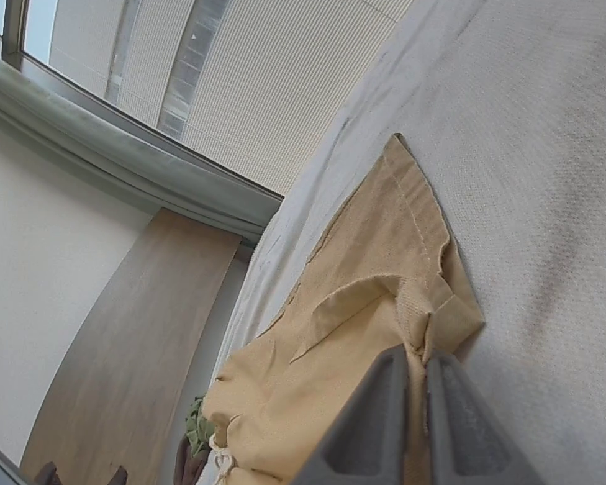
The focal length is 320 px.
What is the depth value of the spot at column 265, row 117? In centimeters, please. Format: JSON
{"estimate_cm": 121.4}
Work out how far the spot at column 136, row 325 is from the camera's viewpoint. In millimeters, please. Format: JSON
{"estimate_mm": 1139}
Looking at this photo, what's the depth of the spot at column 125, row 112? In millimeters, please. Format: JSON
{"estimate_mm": 1392}
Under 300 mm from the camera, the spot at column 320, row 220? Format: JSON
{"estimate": false}
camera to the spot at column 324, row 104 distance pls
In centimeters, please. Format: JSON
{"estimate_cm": 112.7}
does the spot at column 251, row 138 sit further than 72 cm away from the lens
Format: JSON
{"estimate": true}
